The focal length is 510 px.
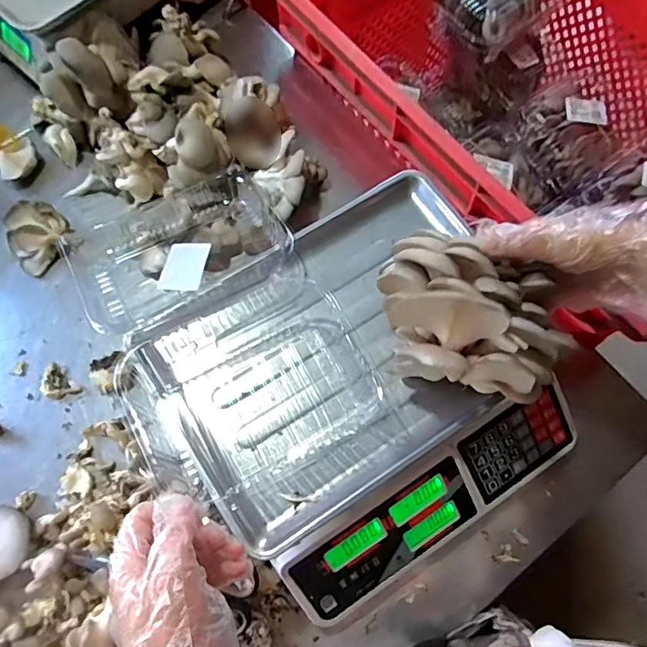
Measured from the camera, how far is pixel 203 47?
71.6 centimetres

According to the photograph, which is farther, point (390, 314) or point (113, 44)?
point (113, 44)

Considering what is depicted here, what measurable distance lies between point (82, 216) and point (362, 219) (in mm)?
355

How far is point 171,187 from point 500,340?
0.431 meters

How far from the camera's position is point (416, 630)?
473 millimetres

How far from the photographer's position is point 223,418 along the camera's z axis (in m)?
0.441

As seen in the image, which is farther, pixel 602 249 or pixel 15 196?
pixel 15 196

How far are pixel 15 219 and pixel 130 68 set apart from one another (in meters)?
0.233

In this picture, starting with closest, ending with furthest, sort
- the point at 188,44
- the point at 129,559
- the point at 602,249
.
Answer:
the point at 129,559 < the point at 602,249 < the point at 188,44

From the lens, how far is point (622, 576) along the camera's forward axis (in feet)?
3.940

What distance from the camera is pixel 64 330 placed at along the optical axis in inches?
23.45

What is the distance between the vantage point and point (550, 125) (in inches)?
30.36

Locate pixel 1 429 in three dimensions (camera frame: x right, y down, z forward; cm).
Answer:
(-34.9, 12.0, 55.1)

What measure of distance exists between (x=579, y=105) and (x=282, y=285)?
56.2cm

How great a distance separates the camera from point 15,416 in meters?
0.556

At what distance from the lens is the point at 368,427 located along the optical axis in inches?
17.40

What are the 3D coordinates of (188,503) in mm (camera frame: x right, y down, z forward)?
(-94, 128, 341)

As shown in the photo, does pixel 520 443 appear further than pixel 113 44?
No

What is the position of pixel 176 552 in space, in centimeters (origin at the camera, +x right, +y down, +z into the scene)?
(-9.3, 14.6, 30.4)

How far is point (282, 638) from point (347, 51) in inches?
25.19

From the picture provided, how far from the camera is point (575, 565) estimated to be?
1.208 metres

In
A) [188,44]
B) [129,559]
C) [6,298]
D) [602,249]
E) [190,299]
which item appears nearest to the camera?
[129,559]

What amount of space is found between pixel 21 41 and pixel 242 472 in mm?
613
